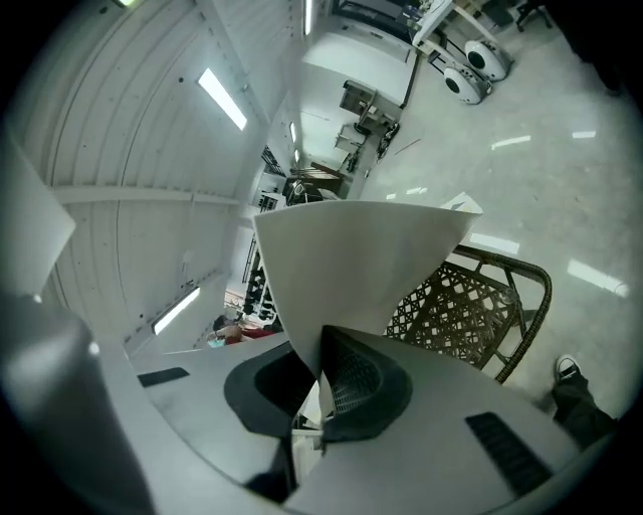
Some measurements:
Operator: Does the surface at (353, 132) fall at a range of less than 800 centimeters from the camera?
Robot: Yes
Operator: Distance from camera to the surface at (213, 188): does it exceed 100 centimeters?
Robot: Yes
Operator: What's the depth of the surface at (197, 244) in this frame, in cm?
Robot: 279.6 centimeters
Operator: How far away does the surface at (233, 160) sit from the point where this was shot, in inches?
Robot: 113.0 inches
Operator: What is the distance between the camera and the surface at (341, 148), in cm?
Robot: 485.6 centimeters
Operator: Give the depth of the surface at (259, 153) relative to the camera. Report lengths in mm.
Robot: 3372 millimeters
